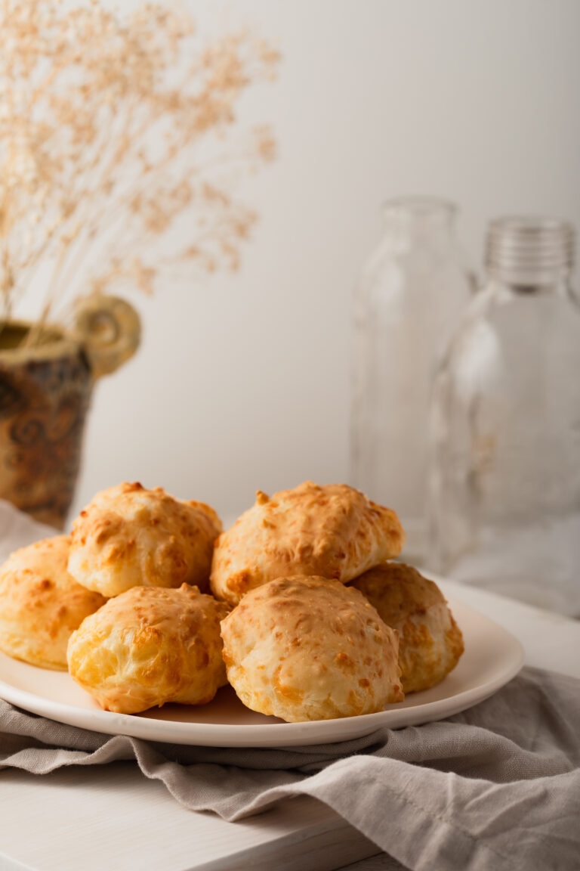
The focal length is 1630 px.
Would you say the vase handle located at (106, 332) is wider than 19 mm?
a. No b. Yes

b. Yes

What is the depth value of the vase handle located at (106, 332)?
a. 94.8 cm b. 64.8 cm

a. 94.8 cm

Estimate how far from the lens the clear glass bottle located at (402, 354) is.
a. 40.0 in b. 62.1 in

a. 40.0 in

